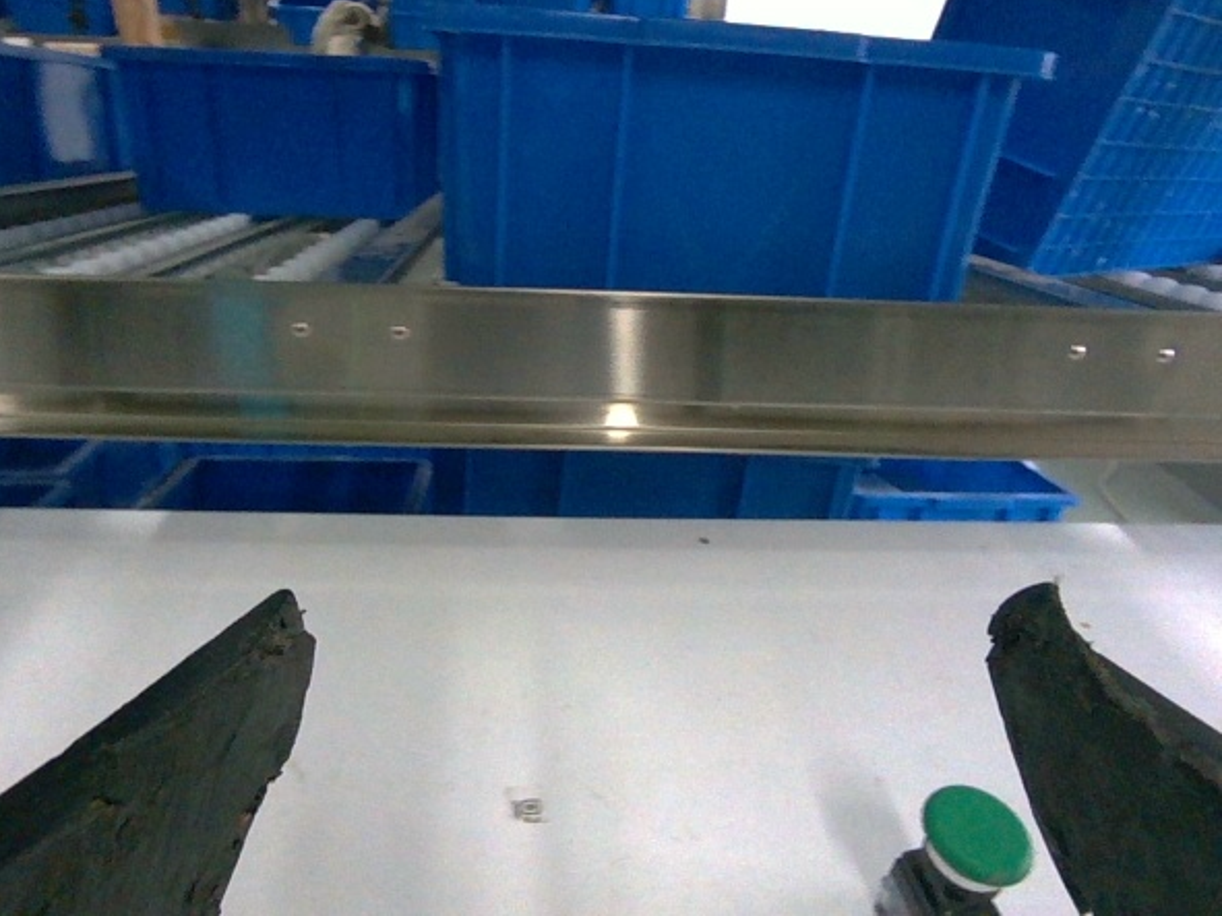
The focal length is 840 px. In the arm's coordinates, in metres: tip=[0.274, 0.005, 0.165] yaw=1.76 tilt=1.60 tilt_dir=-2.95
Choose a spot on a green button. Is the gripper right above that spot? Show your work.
Green button: pixel (972, 850)
Spot straight below the gripper: below the image
Gap right in the image ≈ 0.135 m
Gap up in the image ≈ 0.114 m
Image right, in the arm's axes = (cos(yaw), sin(yaw)) = (cos(1.76), sin(1.76)) = (-0.188, 0.982)
Image up, in the arm's axes = (-sin(yaw), cos(yaw)) = (-0.982, -0.188)
Move = gap right * image right + gap up * image up = 0.135 * (-0.188, 0.982) + 0.114 * (-0.982, -0.188) = (-0.137, 0.111) m
Goal = tip + move = (0.274, 0.005) + (-0.137, 0.111) = (0.137, 0.116) m
Length of the move = sqrt((-0.137)^2 + 0.111^2) = 0.176 m
Lined up (within 0.02 m)? 0.176 >= 0.02, so no
